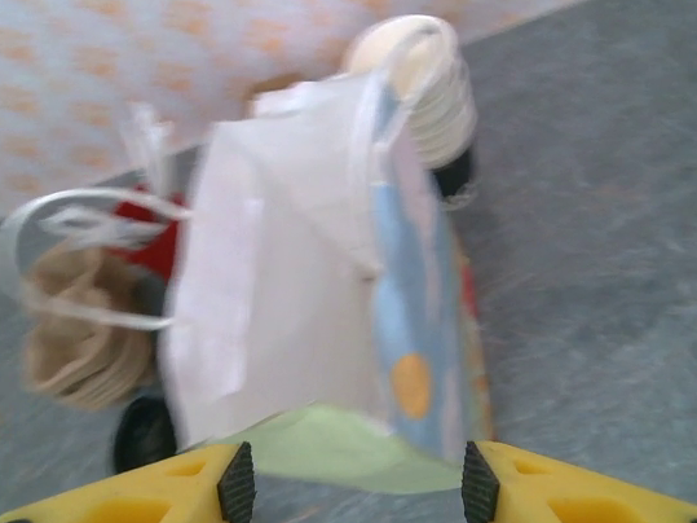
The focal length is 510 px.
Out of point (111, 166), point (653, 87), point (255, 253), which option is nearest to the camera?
point (255, 253)

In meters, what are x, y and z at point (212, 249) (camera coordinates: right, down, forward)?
(-0.081, -0.007, 0.305)

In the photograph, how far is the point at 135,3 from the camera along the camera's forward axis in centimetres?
59.2

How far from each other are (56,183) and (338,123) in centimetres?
71.6

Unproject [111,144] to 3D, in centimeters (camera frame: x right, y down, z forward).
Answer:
(-36.2, -17.9, 77.9)

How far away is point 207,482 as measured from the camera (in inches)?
2.88

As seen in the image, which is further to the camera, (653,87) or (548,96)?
(548,96)

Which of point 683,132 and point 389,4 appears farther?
point 389,4

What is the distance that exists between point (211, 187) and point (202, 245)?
1.52 inches

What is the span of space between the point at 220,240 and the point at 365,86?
125 millimetres

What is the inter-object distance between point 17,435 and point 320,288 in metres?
0.510

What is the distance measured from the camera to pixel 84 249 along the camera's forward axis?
60.4 centimetres

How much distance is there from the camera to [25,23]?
0.604 m

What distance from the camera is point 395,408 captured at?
21.6 centimetres

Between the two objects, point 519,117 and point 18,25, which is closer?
point 519,117

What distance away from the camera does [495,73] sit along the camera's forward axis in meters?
0.594

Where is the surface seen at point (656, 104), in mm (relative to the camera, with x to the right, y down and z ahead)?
(308, -157, 502)

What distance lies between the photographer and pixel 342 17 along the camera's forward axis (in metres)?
0.625

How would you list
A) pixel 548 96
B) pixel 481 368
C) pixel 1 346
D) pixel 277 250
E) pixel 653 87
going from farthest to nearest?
pixel 1 346 → pixel 548 96 → pixel 653 87 → pixel 481 368 → pixel 277 250

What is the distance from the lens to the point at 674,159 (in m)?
0.471

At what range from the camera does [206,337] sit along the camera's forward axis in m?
0.285

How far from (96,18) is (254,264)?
46.6 centimetres

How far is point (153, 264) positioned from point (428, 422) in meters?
0.415
